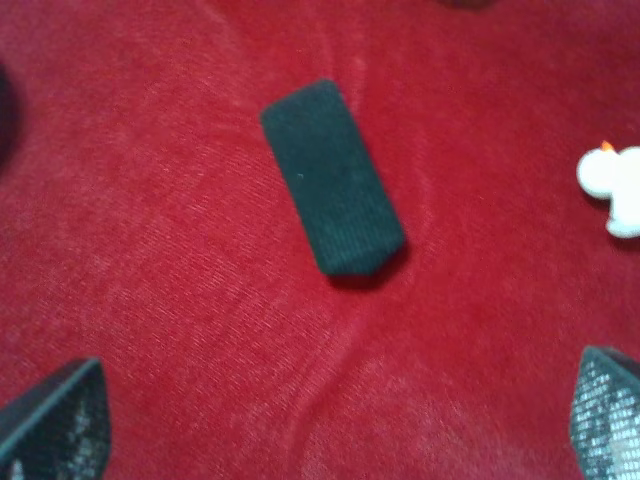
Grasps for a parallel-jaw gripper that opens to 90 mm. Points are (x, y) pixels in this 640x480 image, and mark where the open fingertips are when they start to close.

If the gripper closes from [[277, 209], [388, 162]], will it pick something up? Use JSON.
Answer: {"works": true}

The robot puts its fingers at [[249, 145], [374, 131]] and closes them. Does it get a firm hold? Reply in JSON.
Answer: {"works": true}

